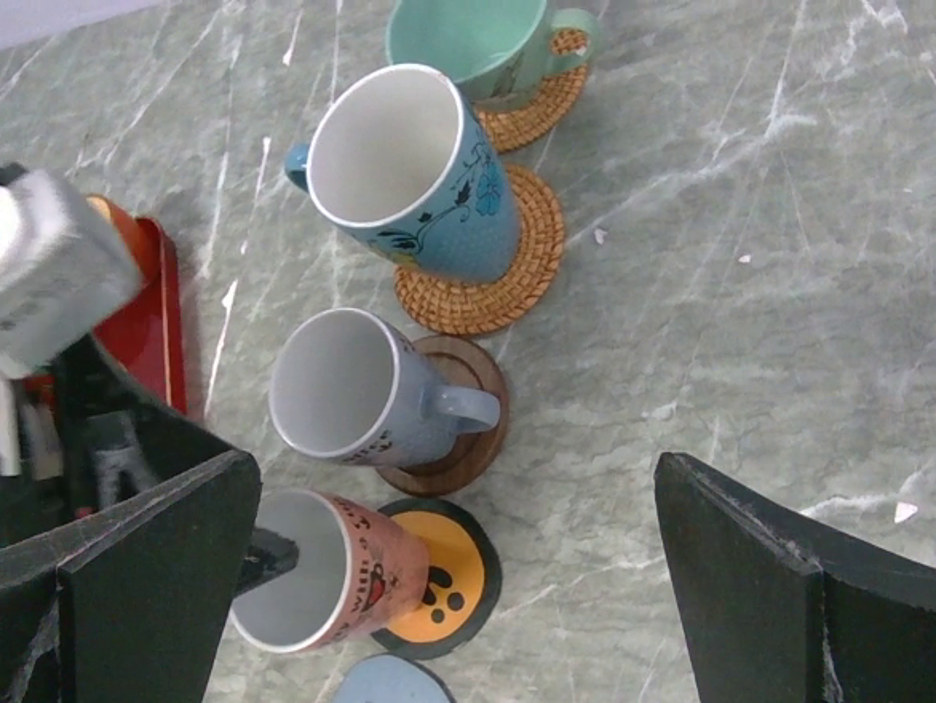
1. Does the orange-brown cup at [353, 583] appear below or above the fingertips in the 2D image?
below
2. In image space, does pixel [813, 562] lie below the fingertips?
yes
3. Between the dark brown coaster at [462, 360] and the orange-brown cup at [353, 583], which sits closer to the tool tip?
orange-brown cup
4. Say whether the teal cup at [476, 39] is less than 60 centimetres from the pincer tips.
yes
